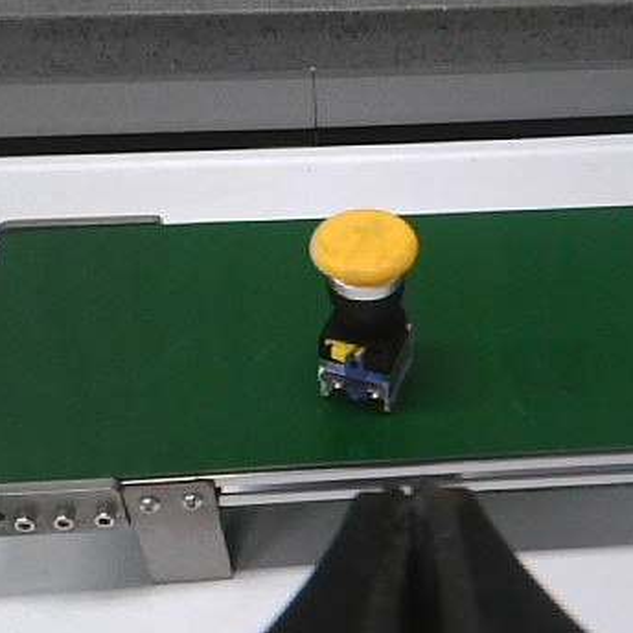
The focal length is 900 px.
From this photo, how wide is the yellow button @ 365,245?
[A] 79 millimetres
[B] 165 millimetres
[C] 38 millimetres
[D] 18 millimetres
C
What's the distance from my viewpoint to the yellow button @ 365,245?
[A] 74 millimetres
[B] 318 millimetres
[C] 154 millimetres
B
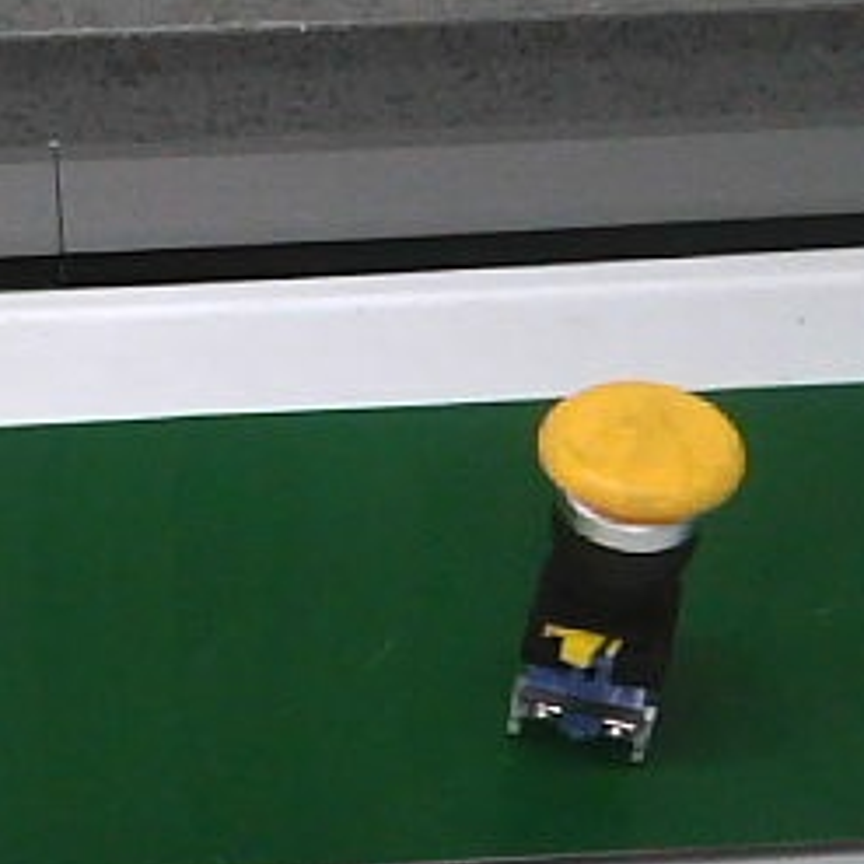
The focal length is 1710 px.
What's the distance from my viewpoint to the yellow button @ 631,449?
[A] 183 millimetres
[B] 323 millimetres
B
